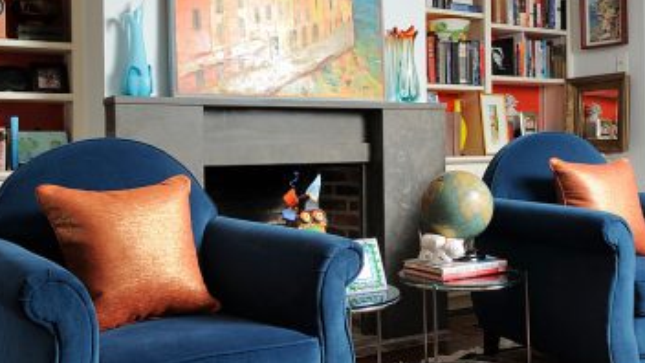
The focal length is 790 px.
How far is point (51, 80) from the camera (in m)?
3.334
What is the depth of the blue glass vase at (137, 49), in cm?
298.6
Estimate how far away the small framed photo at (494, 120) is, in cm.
450.0
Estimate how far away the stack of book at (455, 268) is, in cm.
274.8
